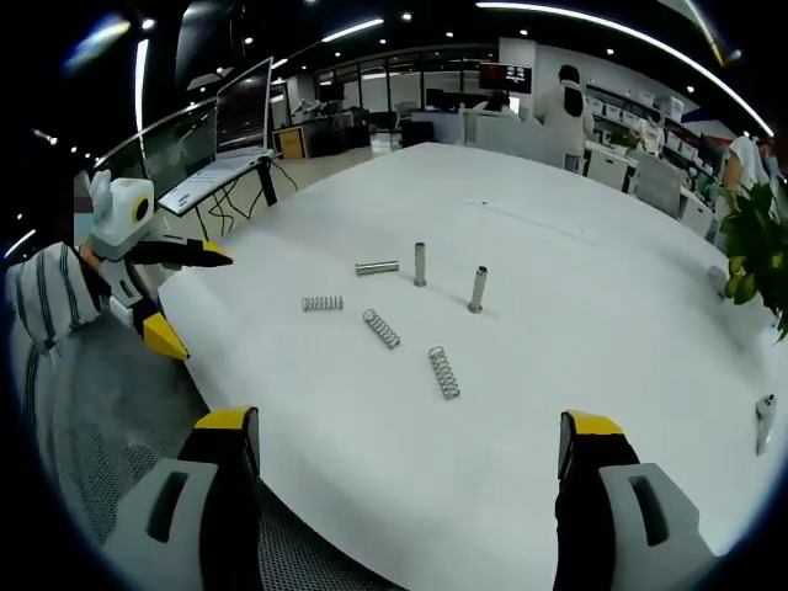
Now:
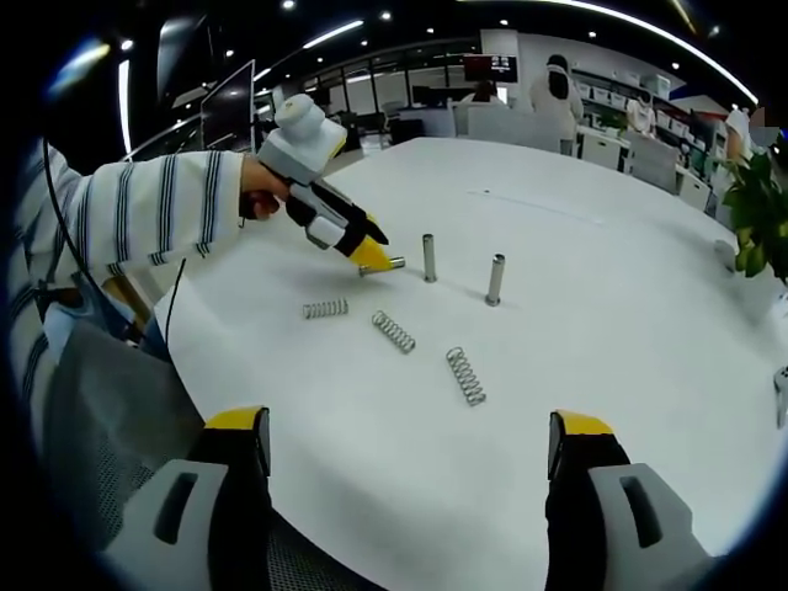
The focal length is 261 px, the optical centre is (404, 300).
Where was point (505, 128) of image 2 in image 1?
[512, 139]
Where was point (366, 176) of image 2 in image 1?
[370, 179]
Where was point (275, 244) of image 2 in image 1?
[278, 238]
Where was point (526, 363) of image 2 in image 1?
[500, 368]
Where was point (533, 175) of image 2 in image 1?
[533, 189]
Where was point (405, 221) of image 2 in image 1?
[402, 225]
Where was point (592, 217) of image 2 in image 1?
[586, 235]
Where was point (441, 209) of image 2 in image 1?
[439, 217]
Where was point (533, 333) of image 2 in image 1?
[511, 340]
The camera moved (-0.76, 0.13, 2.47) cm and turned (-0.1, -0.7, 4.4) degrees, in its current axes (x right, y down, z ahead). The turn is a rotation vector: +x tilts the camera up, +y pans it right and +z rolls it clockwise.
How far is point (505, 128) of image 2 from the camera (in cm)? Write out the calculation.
In image 1: (512, 139)
Lens distortion: too large to triangulate
Depth by eye ≈ 93.4 cm
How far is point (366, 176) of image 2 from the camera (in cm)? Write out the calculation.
In image 1: (370, 179)
Lens distortion: too large to triangulate
Depth by eye ≈ 64.5 cm
